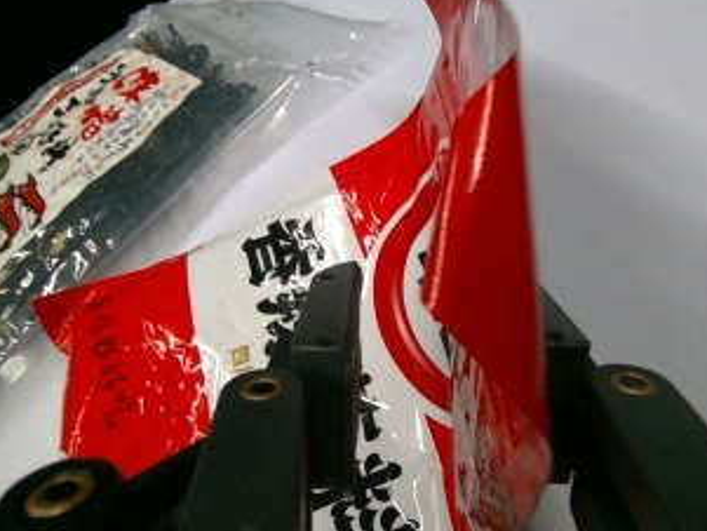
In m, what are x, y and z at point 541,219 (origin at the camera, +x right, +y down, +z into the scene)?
(0.057, -0.014, 0.153)

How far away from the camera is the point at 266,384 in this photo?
73 mm

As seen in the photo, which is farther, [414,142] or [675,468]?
[414,142]

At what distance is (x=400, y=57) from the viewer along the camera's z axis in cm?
22.1

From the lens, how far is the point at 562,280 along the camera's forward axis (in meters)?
0.14

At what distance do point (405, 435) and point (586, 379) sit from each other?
68 millimetres

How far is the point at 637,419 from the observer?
61mm

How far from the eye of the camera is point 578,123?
0.17 metres

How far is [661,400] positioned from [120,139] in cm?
23.9

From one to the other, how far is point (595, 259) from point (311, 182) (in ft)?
0.35

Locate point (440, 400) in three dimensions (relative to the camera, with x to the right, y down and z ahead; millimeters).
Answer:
(23, 35, 132)

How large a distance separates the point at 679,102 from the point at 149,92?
0.22 metres

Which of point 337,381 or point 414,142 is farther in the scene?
point 414,142

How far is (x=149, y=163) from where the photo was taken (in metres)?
0.23

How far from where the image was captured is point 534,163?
0.16 metres

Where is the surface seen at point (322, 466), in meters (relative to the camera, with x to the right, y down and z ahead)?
(-0.004, 0.030, 0.076)

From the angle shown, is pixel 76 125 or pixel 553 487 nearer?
pixel 553 487

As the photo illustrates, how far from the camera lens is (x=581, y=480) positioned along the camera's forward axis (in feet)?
0.24

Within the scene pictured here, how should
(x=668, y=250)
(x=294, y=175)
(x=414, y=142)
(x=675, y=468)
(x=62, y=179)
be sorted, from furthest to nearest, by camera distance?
1. (x=62, y=179)
2. (x=294, y=175)
3. (x=414, y=142)
4. (x=668, y=250)
5. (x=675, y=468)

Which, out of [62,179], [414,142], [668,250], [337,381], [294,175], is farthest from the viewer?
[62,179]

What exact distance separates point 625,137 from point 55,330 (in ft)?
0.68

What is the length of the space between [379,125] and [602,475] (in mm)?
164

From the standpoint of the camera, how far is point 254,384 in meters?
0.07
